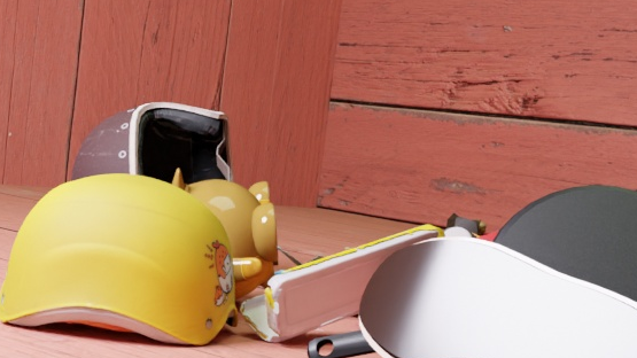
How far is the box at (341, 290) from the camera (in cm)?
103.4
